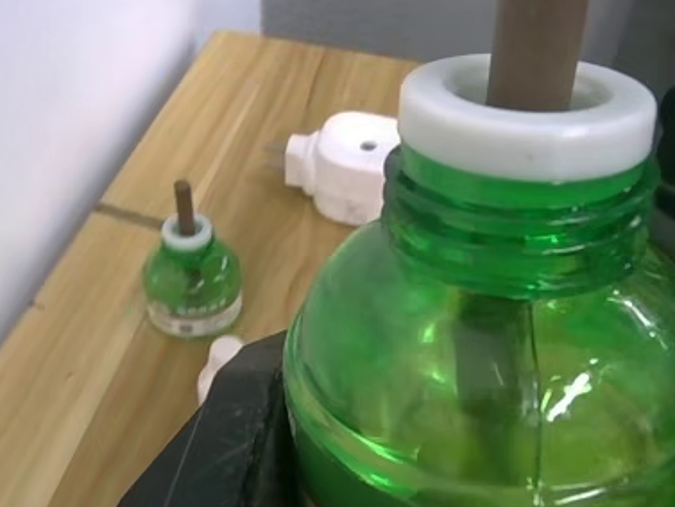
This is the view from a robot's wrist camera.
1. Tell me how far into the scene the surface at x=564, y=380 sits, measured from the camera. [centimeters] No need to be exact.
6 centimeters
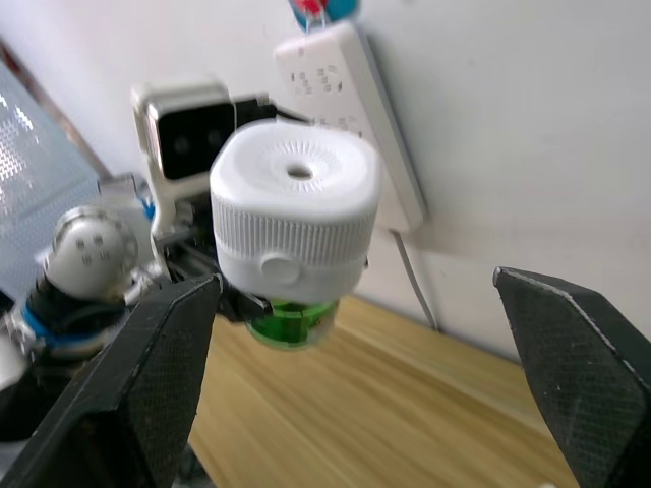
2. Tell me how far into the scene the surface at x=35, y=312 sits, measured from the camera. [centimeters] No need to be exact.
29 centimeters
